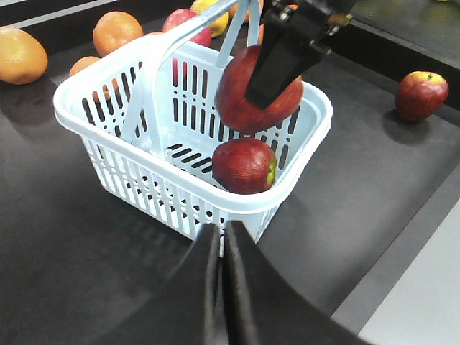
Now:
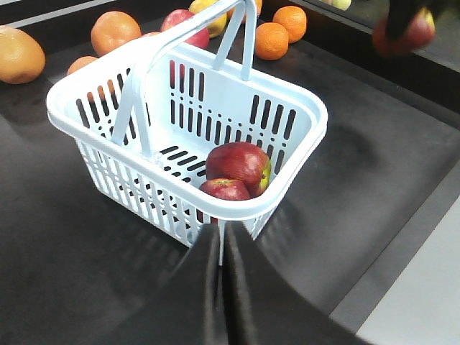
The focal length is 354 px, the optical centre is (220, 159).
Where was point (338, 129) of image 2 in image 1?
[341, 127]
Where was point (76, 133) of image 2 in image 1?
[83, 131]
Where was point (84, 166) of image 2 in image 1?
[90, 165]
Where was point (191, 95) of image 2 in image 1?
[194, 93]
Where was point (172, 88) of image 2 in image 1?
[175, 86]
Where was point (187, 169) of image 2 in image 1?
[192, 166]
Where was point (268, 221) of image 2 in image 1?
[274, 216]
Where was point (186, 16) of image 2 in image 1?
[188, 16]
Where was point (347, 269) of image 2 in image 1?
[352, 266]
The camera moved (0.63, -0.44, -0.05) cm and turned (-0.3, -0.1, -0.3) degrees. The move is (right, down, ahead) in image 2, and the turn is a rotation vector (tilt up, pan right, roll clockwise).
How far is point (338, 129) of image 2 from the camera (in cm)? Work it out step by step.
Same point in image 1: (341, 127)
Lens distortion: small
Corrected for the turn = (341, 127) rotated by (0.3, 0.1, 0.3) degrees = (342, 126)
Shift in x = 342 - 338 = 4 px, too small to triangulate
Depth ~ 59.6 cm
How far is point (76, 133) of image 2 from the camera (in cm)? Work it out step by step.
Same point in image 1: (83, 131)
Lens distortion: small
Corrected for the turn = (83, 131) rotated by (0.3, 0.1, 0.3) degrees = (84, 128)
Shift in x = 84 - 76 = 8 px, too small to triangulate
Depth ~ 35.1 cm
